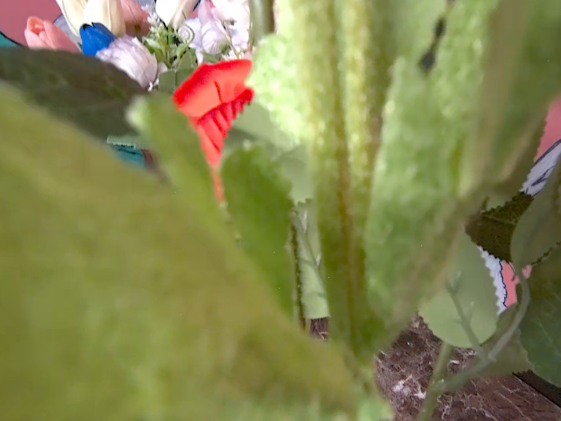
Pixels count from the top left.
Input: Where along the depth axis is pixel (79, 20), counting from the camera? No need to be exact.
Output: Looks like 0.40 metres.
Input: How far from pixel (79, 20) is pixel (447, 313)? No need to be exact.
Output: Somewhere around 0.41 metres.
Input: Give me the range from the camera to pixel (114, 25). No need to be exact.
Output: Around 0.41 metres.
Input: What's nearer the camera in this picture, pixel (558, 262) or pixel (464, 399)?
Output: Pixel (558, 262), I think.
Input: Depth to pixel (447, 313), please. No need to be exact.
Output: Estimated at 0.12 metres.
